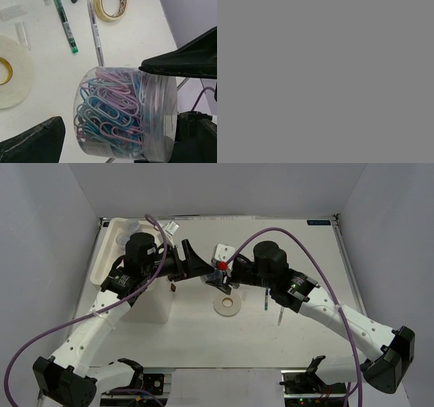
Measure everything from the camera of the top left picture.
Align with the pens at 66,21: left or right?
Left
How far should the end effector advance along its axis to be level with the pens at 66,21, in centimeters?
About 32 centimeters
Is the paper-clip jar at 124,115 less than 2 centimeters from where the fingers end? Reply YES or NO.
YES
